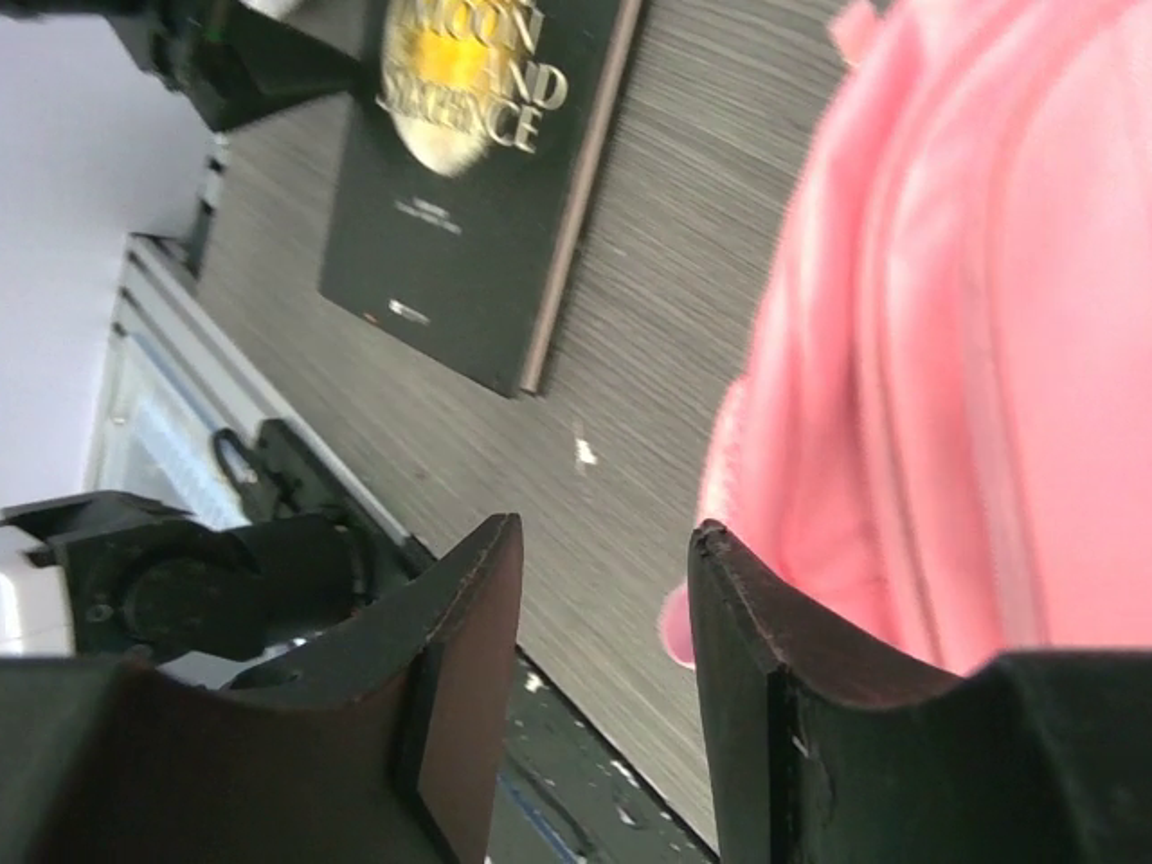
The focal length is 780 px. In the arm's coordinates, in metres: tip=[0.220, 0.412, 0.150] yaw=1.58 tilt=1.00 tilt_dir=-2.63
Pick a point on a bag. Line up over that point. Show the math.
Bag: pixel (1046, 441)
Going straight down, the gripper lands at: (750, 502)
Error right in the picture ≈ 0.068 m
Error up in the picture ≈ 0.017 m
Picture right, in the arm's axes = (cos(yaw), sin(yaw)) = (cos(1.58), sin(1.58)) = (-0.009, 1.000)
Picture up, in the arm's axes = (-sin(yaw), cos(yaw)) = (-1.000, -0.009)
Move = error right · picture right + error up · picture up = 0.068 · (-0.009, 1.000) + 0.017 · (-1.000, -0.009) = (-0.018, 0.068) m
Target = tip + move = (0.220, 0.412) + (-0.018, 0.068) = (0.202, 0.480) m
Distance to move = √((-0.018)² + 0.068²) = 0.070 m
Already lined up (within 0.02 m)? 0.070 ≥ 0.02, so no
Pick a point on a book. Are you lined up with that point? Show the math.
Book: pixel (494, 72)
Going straight down, the gripper lands at: (750, 502)
Error right in the picture ≈ -0.141 m
Error up in the picture ≈ 0.161 m
Picture right, in the arm's axes = (cos(yaw), sin(yaw)) = (cos(1.58), sin(1.58)) = (-0.009, 1.000)
Picture up, in the arm's axes = (-sin(yaw), cos(yaw)) = (-1.000, -0.009)
Move = error right · picture right + error up · picture up = -0.141 · (-0.009, 1.000) + 0.161 · (-1.000, -0.009) = (-0.160, -0.142) m
Target = tip + move = (0.220, 0.412) + (-0.160, -0.142) = (0.060, 0.270) m
Distance to move = √((-0.160)² + (-0.142)²) = 0.214 m
Lined up (within 0.02 m)? 0.214 ≥ 0.02, so no
